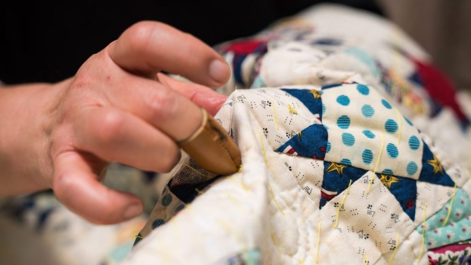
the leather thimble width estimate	2.2 cm
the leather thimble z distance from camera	29.9 cm
